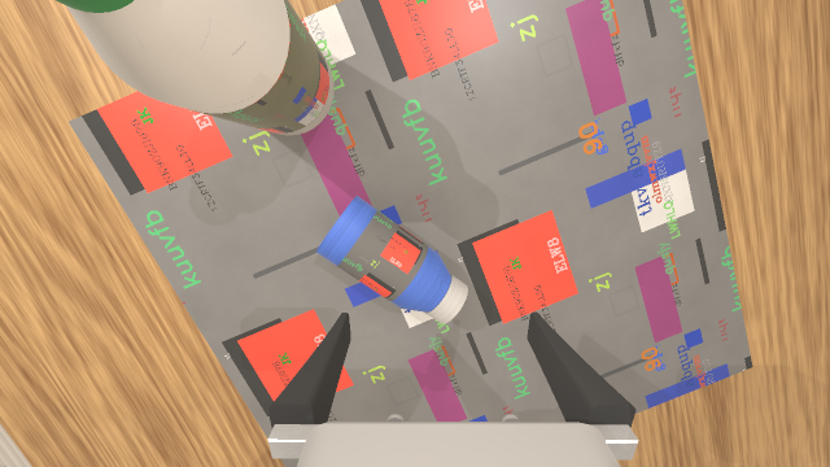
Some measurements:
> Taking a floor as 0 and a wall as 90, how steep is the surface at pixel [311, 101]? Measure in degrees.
~90 deg
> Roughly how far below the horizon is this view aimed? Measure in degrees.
~78 deg
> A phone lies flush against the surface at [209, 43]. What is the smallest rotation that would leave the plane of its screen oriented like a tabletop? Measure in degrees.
~60 deg
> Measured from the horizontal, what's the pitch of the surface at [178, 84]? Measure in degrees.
~60 deg
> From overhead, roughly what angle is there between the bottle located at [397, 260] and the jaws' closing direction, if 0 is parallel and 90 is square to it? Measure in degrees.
~37 deg
